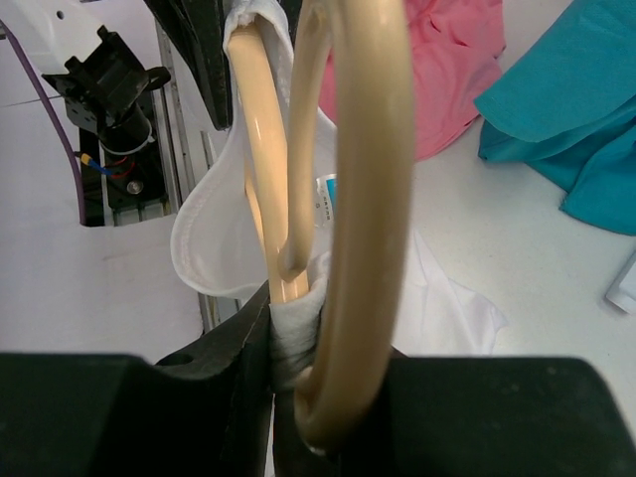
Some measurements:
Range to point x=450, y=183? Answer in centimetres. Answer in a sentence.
In camera coordinates, point x=450, y=183 has a depth of 49.4 centimetres.
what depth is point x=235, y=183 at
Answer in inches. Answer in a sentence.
Relative to the camera, point x=235, y=183 sits at a depth of 7.4 inches.
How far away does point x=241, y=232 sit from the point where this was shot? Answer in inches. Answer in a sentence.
Looking through the camera, point x=241, y=232 is about 7.9 inches away.
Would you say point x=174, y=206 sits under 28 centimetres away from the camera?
No.
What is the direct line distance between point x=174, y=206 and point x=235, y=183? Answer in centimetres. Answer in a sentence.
Point x=235, y=183 lies at a distance from point x=174, y=206 of about 32.1 centimetres.
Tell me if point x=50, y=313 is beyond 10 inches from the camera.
Yes.
